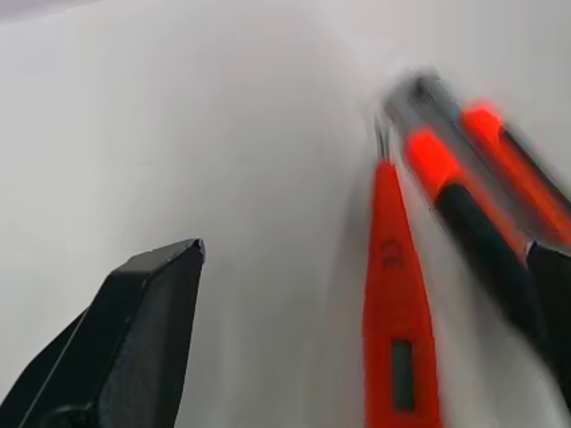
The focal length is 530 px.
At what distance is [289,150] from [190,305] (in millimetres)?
50

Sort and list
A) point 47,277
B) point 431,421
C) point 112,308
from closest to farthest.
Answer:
point 112,308, point 431,421, point 47,277

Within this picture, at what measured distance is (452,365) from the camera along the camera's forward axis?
0.104 metres

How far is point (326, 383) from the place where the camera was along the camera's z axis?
103mm

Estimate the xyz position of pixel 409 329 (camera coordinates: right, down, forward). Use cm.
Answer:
(2.4, 2.3, 10.2)

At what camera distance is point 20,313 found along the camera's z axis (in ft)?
0.379

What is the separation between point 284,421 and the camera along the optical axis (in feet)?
0.328

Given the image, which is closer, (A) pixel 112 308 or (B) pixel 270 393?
(A) pixel 112 308

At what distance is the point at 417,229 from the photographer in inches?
4.58

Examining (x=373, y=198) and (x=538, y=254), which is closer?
(x=538, y=254)

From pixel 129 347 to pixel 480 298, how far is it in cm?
7.5

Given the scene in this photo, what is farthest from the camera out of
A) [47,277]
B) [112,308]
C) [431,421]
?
[47,277]

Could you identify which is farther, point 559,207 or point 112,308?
point 559,207

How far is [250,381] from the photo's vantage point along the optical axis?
4.07 inches

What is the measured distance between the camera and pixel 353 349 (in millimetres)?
106

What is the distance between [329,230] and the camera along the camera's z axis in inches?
4.67

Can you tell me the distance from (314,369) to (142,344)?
0.043m

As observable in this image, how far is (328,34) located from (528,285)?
0.084 meters

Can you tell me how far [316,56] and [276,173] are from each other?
37 mm

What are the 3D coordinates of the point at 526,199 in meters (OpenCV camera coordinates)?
(0.053, -0.003, 0.112)

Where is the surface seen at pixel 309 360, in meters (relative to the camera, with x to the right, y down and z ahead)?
(0.005, 0.030, 0.105)

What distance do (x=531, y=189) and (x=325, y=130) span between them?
0.164 ft

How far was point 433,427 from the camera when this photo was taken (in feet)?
0.302
